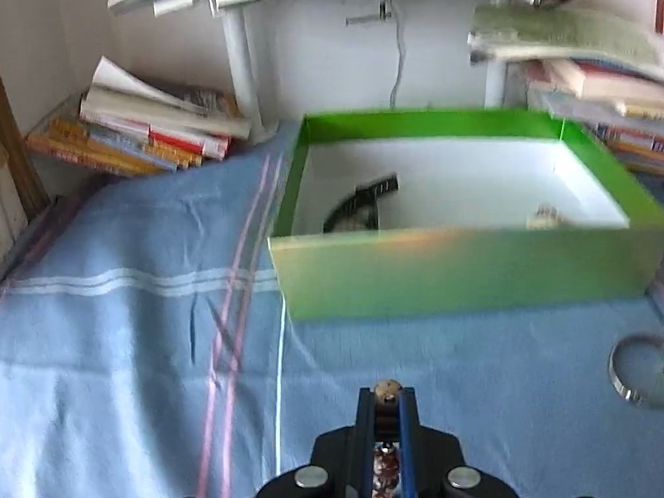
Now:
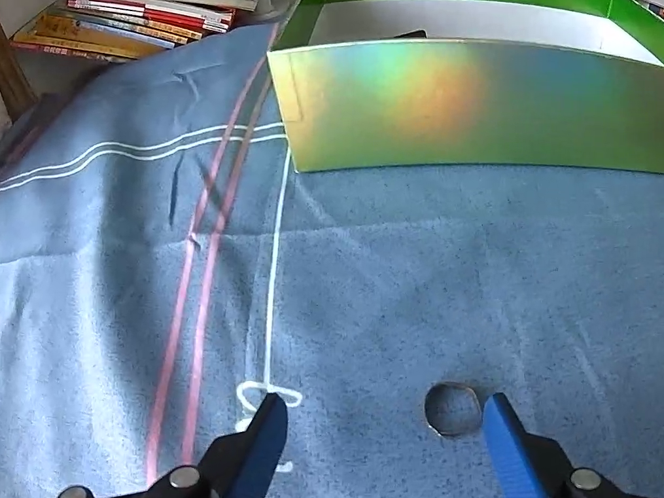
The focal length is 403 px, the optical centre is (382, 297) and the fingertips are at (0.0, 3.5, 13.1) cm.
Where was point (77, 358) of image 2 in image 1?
[125, 465]
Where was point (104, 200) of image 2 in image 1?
[132, 331]
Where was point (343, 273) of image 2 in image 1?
[329, 410]
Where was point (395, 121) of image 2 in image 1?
[368, 290]
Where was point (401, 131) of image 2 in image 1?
[374, 294]
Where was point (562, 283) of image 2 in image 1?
[493, 412]
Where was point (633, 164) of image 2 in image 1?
[568, 297]
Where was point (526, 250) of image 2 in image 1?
[466, 388]
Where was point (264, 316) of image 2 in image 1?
[274, 442]
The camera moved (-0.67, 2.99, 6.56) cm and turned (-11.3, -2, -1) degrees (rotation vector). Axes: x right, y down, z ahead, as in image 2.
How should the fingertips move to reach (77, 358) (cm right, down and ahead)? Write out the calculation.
Match in image 1: (125, 465)
Lens distortion: noticeable, but triangulation still works here
With the camera's turn undone = (125, 465) rotated by (11.3, 2, 1) degrees = (156, 371)
Shift in x = 156 - 77 = 79 px
Pixels from centre = 156 - 382 = -226 px
Depth = (focal length * move right - pixels from centre * move ahead) / shift = (403 * (-0.67) - (-226) * 6.56) / 79 = (-270.01 - (-1482.56)) / 79 = 1212.55 / 79 = 15.3 cm
Right of the camera: about -14.9 cm
Down from the camera: about 3.0 cm
Offset = (right, down, depth) - fingertips = (-14.9, 3.0, 15.3) - (0.0, 3.5, 13.1) = (-14.9, -0.5, 2.2) cm
Would the fingertips close on that exact spot? no
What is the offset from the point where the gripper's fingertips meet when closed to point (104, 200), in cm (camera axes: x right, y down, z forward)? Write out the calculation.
Match in image 1: (132, 331)
Lens distortion: too large to triangulate
Depth by eye: about 20.1 cm
Right of the camera: about -17.3 cm
Down from the camera: about -6.0 cm
Offset = (right, down, depth) - fingertips = (-17.3, -6.0, 20.1) - (0.0, 3.5, 13.1) = (-17.3, -9.5, 7.0) cm
Would the fingertips close on that exact spot? no
